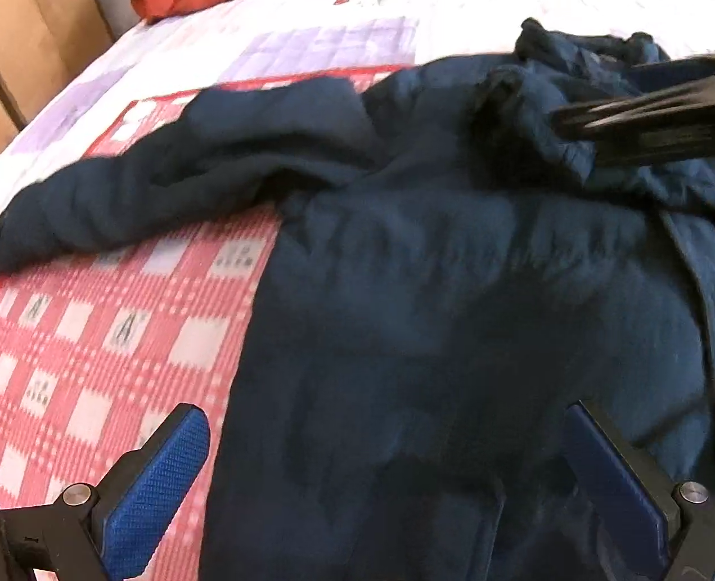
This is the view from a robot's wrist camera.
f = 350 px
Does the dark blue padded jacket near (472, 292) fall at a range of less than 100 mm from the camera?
no
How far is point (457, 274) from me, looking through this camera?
About 211 mm.
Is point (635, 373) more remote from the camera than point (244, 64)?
no
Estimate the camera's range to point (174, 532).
It's about 157 mm away.
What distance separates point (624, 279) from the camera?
It's about 174 mm away.
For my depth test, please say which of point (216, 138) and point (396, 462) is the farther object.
Probably point (216, 138).
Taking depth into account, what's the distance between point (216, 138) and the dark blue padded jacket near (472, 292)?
I get 239 mm.
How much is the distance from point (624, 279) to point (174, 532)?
~307 mm
